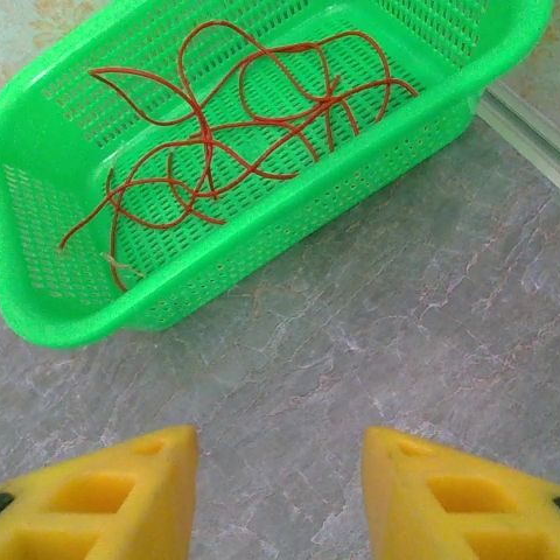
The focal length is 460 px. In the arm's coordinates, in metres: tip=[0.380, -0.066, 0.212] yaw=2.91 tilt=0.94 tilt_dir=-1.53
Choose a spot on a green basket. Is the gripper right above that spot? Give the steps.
Green basket: pixel (50, 137)
Where the gripper would land: (399, 474)
Gap right in the picture ≈ -0.261 m
Gap up in the picture ≈ 0.272 m
Picture right, in the arm's axes = (cos(yaw), sin(yaw)) = (cos(2.91), sin(2.91)) = (-0.973, 0.230)
Picture up, in the arm's axes = (-sin(yaw), cos(yaw)) = (-0.230, -0.973)
Move = gap right × picture right + gap up × picture up = -0.261 × (-0.973, 0.230) + 0.272 × (-0.230, -0.973) = (0.191, -0.325) m
Target = tip + move = (0.380, -0.066) + (0.191, -0.325) = (0.571, -0.391) m
Length of the move = √(0.191² + (-0.325)²) = 0.377 m
Lined up (within 0.02 m)? 0.377 ≥ 0.02, so no
